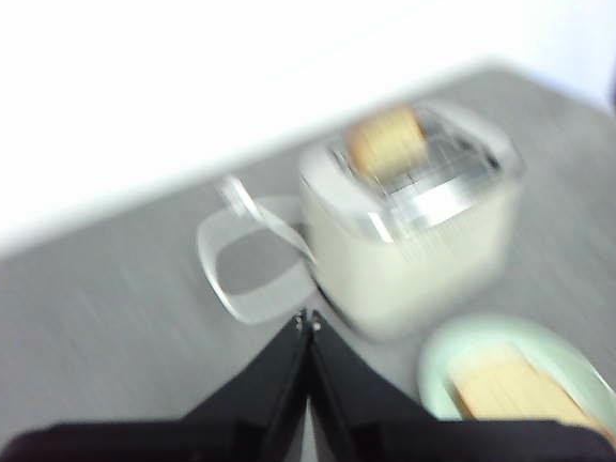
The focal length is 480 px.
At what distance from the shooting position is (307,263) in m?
0.72

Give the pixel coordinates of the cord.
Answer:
(211, 266)

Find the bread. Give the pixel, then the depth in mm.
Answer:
[513,382], 537 mm

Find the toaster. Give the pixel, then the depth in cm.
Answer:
(406,261), 53.8 cm

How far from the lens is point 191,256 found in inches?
29.25

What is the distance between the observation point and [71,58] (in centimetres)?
69.4

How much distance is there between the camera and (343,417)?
0.259ft

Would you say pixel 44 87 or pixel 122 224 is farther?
pixel 122 224

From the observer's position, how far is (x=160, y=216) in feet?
2.68

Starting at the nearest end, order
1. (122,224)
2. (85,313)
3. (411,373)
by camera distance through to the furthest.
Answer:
(411,373)
(85,313)
(122,224)

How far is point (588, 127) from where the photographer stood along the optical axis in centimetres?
93.0

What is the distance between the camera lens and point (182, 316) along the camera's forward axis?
0.66 meters

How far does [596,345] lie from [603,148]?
1.504 ft

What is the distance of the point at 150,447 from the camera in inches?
2.10

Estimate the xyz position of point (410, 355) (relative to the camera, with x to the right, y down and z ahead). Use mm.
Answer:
(123, 151, 589)

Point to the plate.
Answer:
[444, 362]

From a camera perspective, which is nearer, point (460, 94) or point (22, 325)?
point (22, 325)

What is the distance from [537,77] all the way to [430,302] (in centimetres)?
73.6

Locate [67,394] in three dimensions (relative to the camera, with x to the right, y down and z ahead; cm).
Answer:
(-28.3, 19.3, 57.7)

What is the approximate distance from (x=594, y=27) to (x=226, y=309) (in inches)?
52.51

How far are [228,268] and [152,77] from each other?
0.33 m
